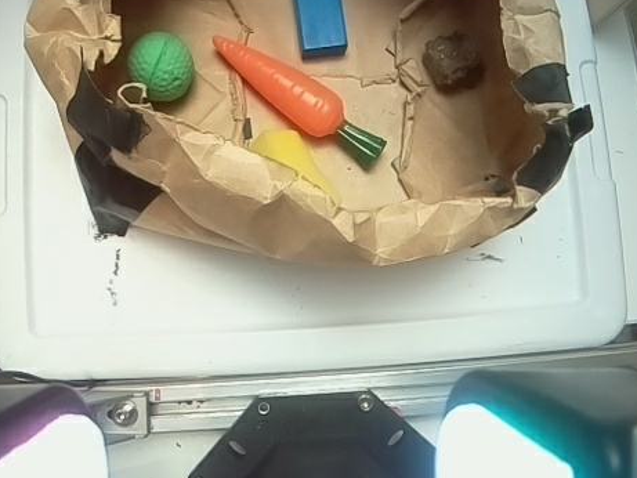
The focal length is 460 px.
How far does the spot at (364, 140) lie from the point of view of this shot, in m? about 0.287 m
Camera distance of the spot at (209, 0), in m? about 0.301 m
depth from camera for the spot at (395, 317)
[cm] about 28.6 cm
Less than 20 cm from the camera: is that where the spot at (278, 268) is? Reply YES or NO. NO
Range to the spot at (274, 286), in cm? about 27.9 cm
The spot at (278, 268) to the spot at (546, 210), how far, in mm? about 175 mm
